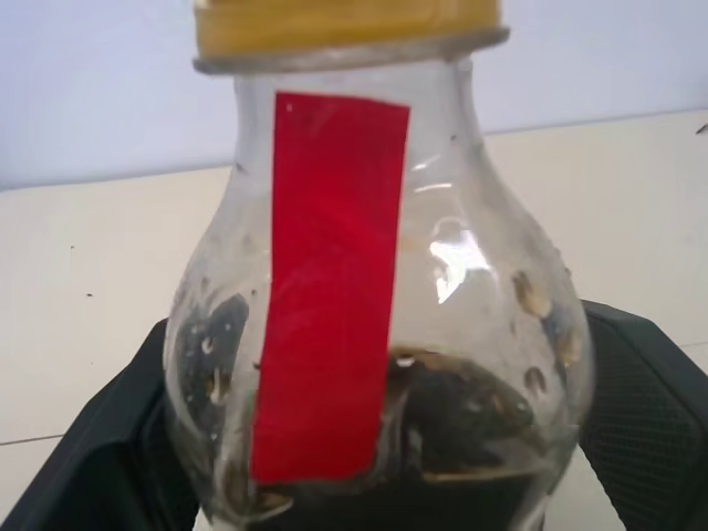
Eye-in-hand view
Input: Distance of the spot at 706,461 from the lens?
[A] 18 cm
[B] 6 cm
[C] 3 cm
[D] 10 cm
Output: B
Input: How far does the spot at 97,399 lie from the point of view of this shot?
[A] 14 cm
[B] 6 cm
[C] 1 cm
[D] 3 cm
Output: B
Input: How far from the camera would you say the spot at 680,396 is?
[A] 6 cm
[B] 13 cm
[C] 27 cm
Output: A
